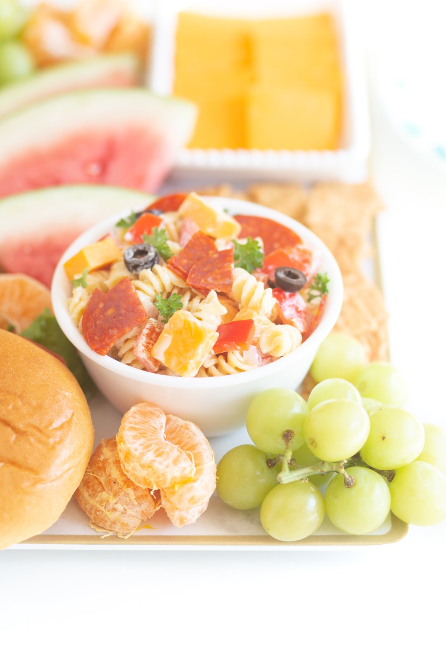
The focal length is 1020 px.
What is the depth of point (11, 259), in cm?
47.6
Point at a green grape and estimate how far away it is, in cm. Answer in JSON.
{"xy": [358, 502], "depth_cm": 35.9}
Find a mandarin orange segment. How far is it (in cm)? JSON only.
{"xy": [202, 480], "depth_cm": 35.9}
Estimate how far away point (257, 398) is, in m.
0.381
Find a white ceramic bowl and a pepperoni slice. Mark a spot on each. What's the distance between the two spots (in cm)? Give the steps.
White ceramic bowl: at (212, 391), depth ≈ 37.8 cm
Pepperoni slice: at (112, 316), depth ≈ 37.9 cm
Gap across the image ≈ 4.7 cm
Depth gap = 37.9 − 37.8 = 0.1 cm
Total distance = √(gap across the image² + depth gap²) = √(4.7² + 0.1²) = 4.7 cm
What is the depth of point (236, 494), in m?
0.375
